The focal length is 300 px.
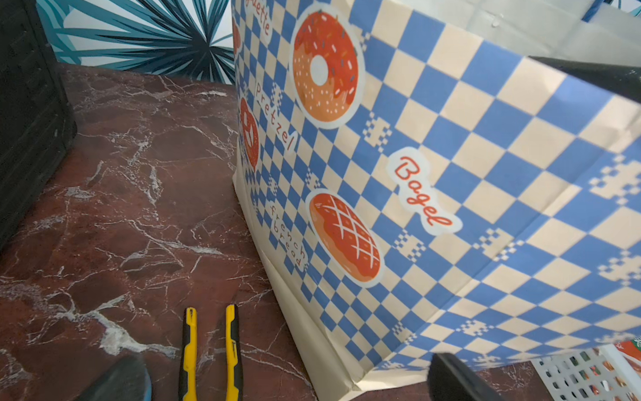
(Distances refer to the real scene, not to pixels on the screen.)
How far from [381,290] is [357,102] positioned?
91mm

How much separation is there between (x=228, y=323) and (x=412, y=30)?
0.265 metres

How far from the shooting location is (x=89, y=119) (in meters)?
0.405

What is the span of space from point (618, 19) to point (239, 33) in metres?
0.227

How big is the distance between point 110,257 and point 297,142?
0.251m

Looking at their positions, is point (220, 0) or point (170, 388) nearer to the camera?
point (170, 388)

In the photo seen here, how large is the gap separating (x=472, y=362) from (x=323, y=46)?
6.69 inches

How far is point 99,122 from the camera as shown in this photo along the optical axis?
0.407 meters

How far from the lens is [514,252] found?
11.6 cm

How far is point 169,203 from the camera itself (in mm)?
352

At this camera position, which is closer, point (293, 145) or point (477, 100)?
point (477, 100)

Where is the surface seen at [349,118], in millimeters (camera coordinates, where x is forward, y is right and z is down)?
(135, 12, -34)

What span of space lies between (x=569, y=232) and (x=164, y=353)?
0.942ft

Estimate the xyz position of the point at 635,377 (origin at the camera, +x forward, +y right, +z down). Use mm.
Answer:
(245, 225, 119)

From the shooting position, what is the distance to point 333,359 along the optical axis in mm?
224

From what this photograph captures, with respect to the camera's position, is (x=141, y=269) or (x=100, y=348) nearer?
(x=100, y=348)

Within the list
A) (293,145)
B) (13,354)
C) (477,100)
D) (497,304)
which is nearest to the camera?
(477,100)

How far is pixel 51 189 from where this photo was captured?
0.317 meters

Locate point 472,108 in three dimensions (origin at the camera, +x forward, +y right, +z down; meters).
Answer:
(0.101, 0.048, -0.028)

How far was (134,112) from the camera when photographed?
1.449 ft

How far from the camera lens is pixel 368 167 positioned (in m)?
0.137

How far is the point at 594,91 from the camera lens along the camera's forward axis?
0.282 ft

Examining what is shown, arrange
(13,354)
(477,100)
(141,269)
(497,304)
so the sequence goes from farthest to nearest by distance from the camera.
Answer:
(141,269)
(13,354)
(497,304)
(477,100)
